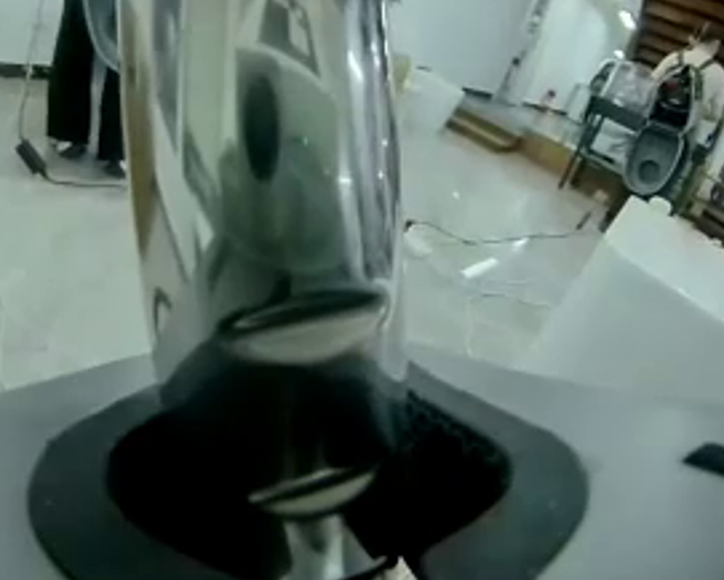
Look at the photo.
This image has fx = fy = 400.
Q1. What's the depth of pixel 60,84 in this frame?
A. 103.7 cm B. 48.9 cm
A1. A.

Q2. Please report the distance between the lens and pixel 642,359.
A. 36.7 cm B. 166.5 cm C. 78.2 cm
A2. C.

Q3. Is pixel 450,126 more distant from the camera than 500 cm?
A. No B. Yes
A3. A.

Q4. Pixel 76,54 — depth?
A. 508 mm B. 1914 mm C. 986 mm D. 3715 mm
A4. C.

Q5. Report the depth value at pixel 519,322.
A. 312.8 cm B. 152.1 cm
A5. B.

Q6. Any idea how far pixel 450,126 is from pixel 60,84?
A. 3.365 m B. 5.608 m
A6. A.

